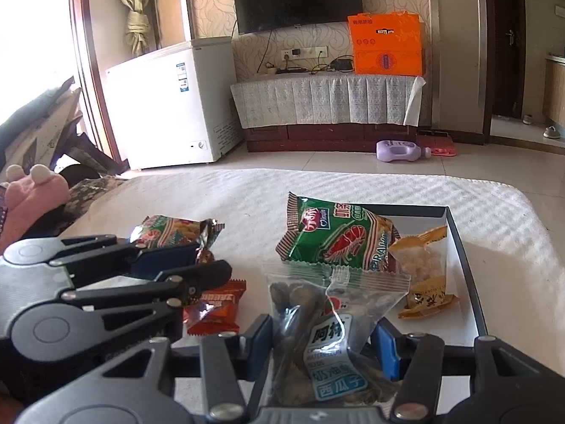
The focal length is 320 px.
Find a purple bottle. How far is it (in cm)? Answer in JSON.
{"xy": [400, 150], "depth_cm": 171.4}
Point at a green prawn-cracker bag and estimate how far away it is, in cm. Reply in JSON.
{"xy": [340, 235], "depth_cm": 29.8}
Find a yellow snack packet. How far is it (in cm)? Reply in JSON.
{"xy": [425, 271], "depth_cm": 27.3}
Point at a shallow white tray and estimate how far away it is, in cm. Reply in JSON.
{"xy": [459, 254], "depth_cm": 31.0}
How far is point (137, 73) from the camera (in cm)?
163.5
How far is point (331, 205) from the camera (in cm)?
32.8
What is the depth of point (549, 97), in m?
2.365
